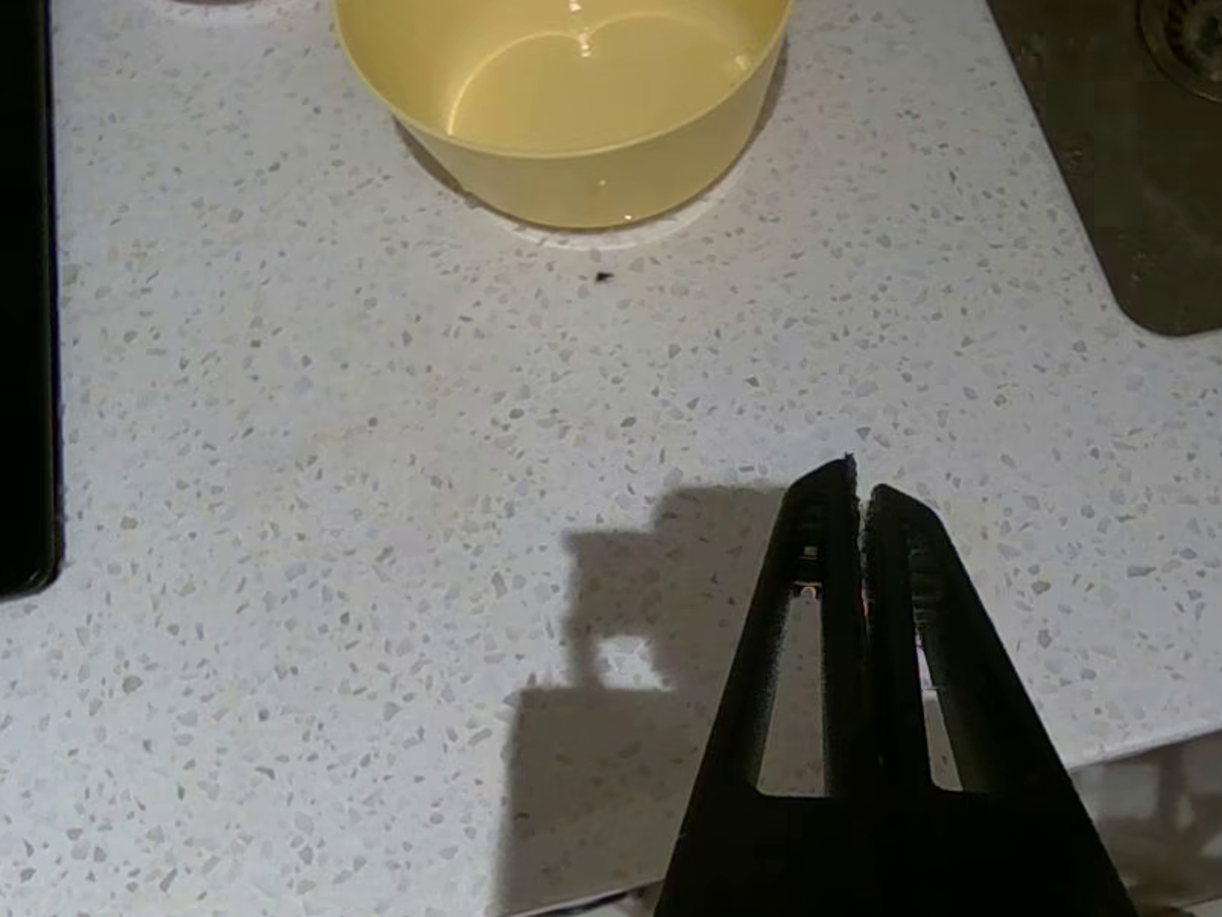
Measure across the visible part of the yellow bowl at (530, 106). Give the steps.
Actual size ~ 10.2 cm
Opposite edges: (388, 106), (762, 106)
Apparent size = 762 - 388 = 374 px
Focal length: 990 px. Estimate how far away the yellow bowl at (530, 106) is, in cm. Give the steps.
Distance = focal length * actual size / apparent size = 990 * 10.2 / 374 = 27.0 cm
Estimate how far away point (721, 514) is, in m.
0.254
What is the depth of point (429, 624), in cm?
24.8
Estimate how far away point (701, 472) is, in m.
0.258
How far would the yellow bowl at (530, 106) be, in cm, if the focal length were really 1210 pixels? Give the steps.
Distance = focal length * actual size / apparent size = 1210 * 10.2 / 374 = 33.0 cm
